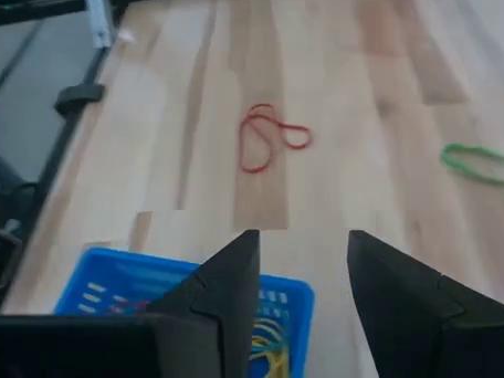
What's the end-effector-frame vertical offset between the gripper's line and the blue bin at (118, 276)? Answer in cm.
down: 9.7 centimetres

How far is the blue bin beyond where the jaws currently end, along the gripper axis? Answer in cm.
approx. 11.8 centimetres

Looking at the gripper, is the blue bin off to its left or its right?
left

